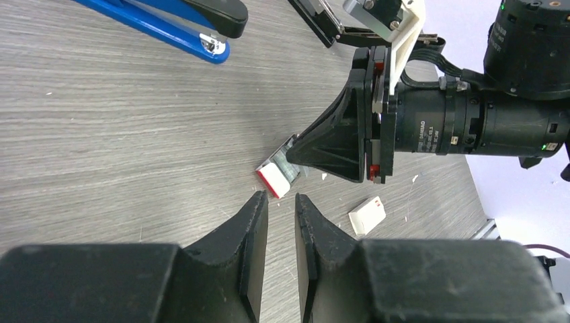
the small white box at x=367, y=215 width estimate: 3 centimeters
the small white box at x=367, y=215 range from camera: 37 centimeters
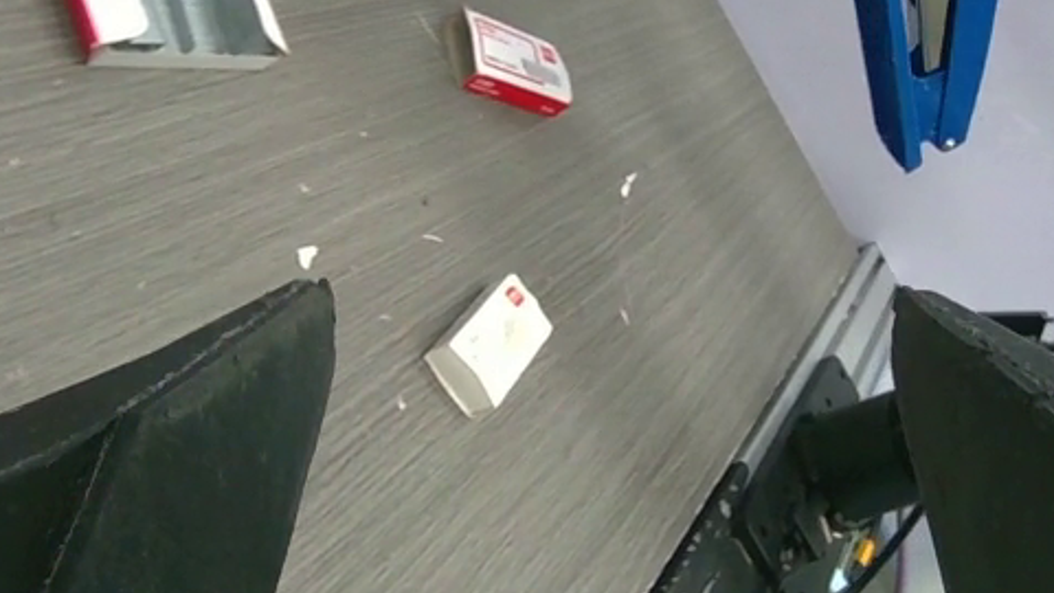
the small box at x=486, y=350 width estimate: 3 centimeters
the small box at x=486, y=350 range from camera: 36 centimeters
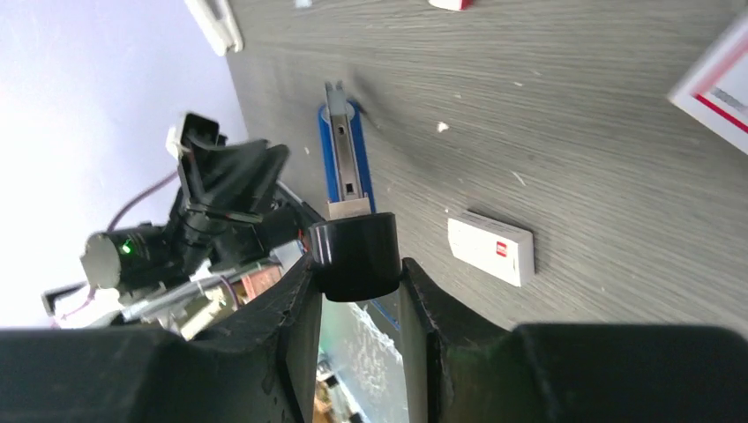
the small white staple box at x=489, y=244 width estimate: 3 centimeters
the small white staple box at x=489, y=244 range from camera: 23 centimeters
